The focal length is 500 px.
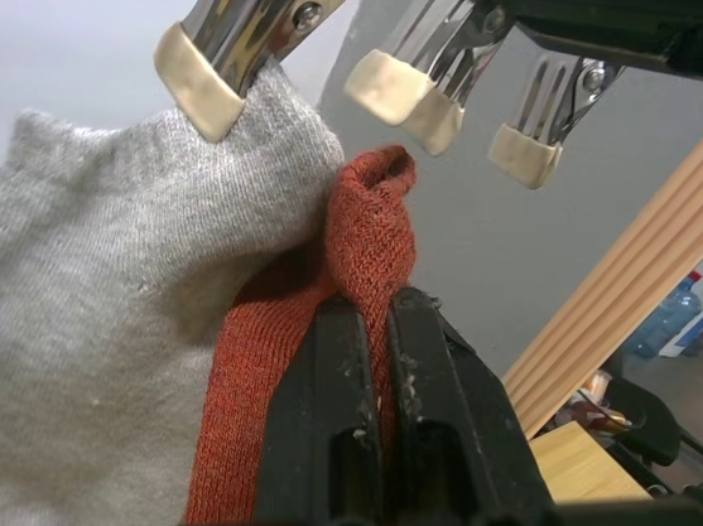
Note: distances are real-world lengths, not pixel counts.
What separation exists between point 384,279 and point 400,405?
25 mm

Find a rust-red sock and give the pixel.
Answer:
(367, 245)

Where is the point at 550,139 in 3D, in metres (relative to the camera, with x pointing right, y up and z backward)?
(0.057, 0.035, -0.144)

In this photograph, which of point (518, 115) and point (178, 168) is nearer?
point (178, 168)

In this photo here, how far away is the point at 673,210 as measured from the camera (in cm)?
32.8

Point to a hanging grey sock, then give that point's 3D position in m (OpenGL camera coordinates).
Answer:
(121, 304), at (-0.046, -0.008, -0.097)

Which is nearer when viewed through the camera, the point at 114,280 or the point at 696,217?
the point at 114,280

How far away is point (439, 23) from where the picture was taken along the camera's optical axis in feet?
0.334

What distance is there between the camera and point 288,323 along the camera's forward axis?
94 mm

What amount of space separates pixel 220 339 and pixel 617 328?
334mm

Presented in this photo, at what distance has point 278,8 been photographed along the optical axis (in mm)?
87

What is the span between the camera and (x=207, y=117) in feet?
0.296

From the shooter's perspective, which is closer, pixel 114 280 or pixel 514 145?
pixel 114 280

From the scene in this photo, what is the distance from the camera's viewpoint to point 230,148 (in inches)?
3.64

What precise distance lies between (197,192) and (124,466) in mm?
74

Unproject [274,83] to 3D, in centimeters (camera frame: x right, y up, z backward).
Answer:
(-1.4, 3.3, -9.1)

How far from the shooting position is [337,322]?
8.1cm

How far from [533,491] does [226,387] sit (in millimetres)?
56

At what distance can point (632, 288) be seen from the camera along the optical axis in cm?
34.4
